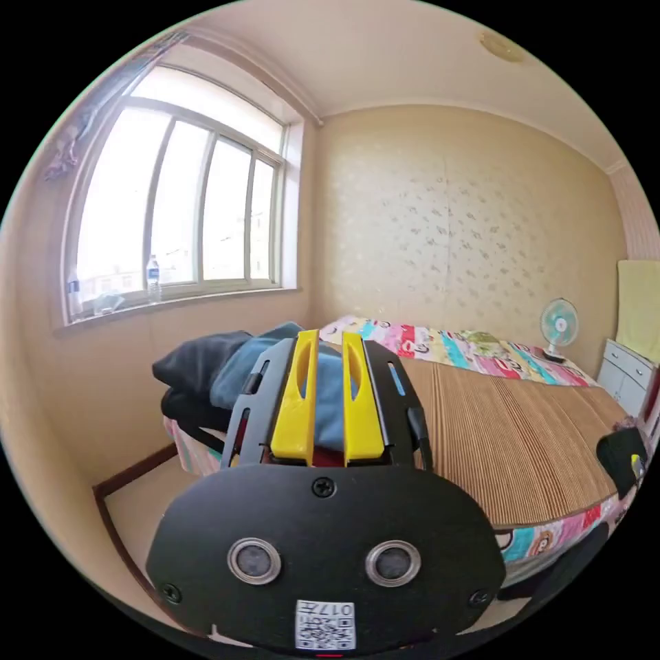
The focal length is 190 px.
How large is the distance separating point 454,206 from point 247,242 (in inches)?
72.67

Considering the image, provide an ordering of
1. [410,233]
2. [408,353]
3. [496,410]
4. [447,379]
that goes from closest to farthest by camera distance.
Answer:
1. [496,410]
2. [447,379]
3. [408,353]
4. [410,233]

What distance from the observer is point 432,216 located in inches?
57.28

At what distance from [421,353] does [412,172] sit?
1.724m

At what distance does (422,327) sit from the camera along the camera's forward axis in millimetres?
1750

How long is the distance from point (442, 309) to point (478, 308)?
0.356 m

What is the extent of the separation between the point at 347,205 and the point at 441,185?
96.6 cm

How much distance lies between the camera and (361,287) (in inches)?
75.49

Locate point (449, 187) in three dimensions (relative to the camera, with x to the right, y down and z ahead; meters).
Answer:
(1.093, -1.400, 1.301)

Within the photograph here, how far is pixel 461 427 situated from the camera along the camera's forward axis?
510mm

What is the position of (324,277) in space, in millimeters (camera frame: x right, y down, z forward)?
(-92, -634, 2034)

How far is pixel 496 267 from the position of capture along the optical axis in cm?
131.8

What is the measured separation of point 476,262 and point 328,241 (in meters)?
1.483

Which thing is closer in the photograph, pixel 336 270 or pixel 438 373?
pixel 438 373

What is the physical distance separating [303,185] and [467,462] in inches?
89.16

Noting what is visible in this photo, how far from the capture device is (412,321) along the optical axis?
1797mm

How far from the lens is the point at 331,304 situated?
2.091 m

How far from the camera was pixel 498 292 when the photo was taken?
1355mm

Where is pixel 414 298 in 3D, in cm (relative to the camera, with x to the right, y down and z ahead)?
(77.2, -35.7, 173.5)

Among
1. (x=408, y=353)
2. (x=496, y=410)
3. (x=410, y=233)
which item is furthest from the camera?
(x=410, y=233)

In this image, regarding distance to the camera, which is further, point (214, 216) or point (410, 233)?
point (410, 233)

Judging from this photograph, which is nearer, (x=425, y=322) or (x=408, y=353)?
(x=408, y=353)

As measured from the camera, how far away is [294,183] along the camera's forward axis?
1.472 m
